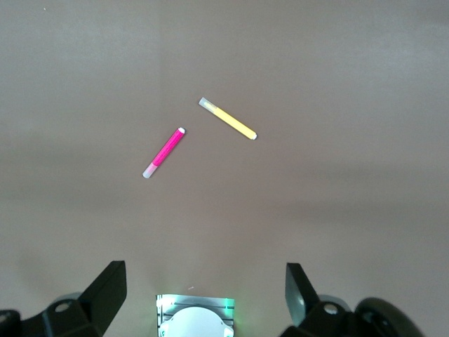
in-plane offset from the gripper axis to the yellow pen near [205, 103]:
left by 3 centimeters / up by 15 centimeters
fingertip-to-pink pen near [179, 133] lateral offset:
left by 8 centimeters
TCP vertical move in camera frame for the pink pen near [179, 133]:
up
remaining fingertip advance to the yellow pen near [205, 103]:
39 centimeters
